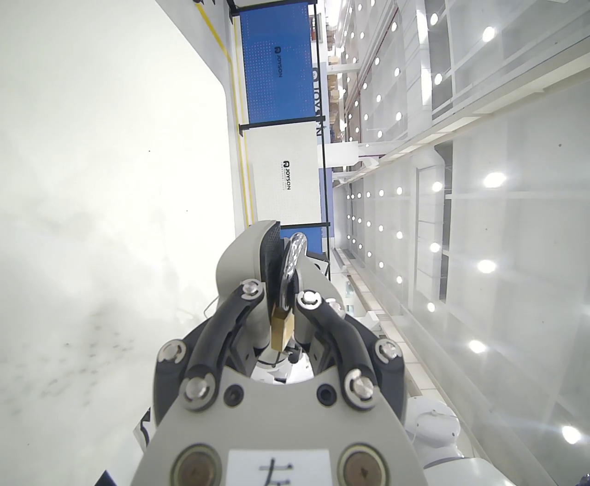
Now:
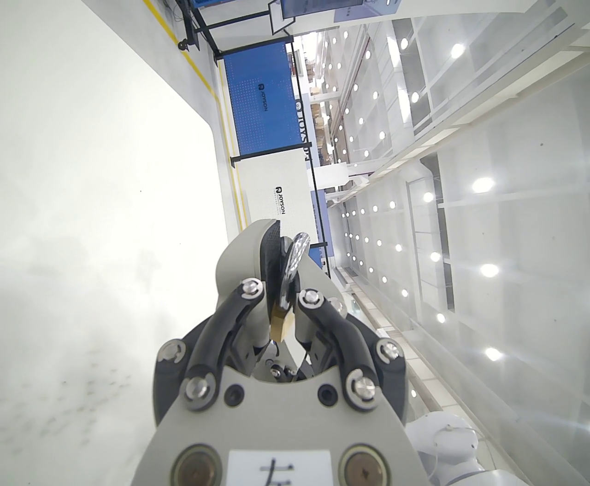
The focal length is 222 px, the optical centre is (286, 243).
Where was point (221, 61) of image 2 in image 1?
[237, 18]
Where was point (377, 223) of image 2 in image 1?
[381, 208]
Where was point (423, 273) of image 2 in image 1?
[421, 262]
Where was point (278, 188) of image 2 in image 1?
[286, 163]
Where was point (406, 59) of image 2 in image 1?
[434, 36]
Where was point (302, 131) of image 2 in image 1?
[316, 103]
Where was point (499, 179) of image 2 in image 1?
[512, 175]
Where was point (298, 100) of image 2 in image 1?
[316, 69]
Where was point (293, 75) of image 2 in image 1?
[312, 41]
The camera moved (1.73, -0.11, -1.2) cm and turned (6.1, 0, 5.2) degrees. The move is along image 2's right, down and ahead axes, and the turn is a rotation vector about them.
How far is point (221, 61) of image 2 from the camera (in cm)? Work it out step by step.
Same point in image 1: (237, 18)
Lens distortion: too large to triangulate
Depth ≈ 290.1 cm
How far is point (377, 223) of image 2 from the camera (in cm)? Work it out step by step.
Same point in image 1: (381, 208)
Lens distortion: small
Without the rotation = (381, 208) rotated by (-6.1, 0, -5.2) degrees = (377, 224)
Shift in y = 224 − 223 = 1 px, too small to triangulate
Depth ≈ 680.6 cm
